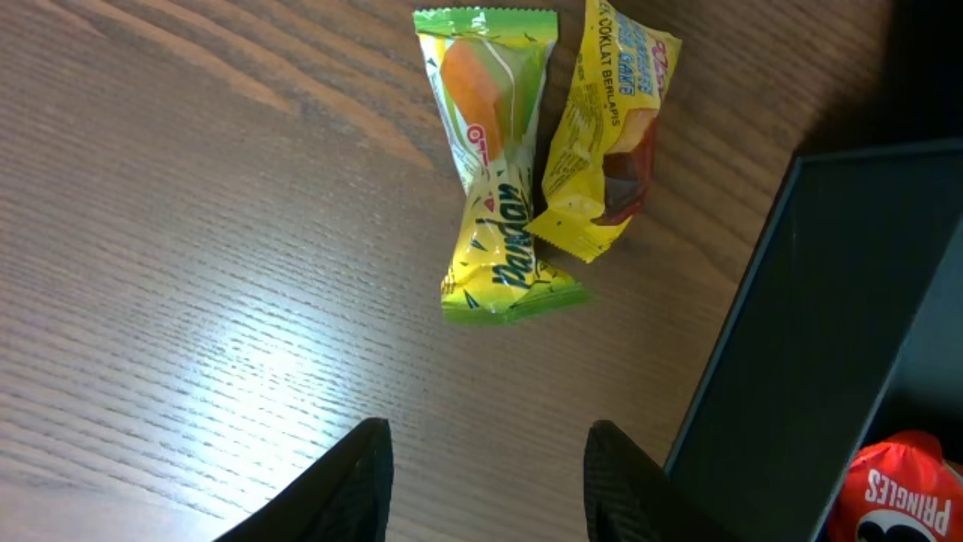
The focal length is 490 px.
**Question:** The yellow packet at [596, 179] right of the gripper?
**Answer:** Yes.

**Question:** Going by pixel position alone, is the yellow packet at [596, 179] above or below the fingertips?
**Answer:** Above.

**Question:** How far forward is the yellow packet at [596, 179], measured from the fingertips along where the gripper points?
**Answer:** 0.109 metres.

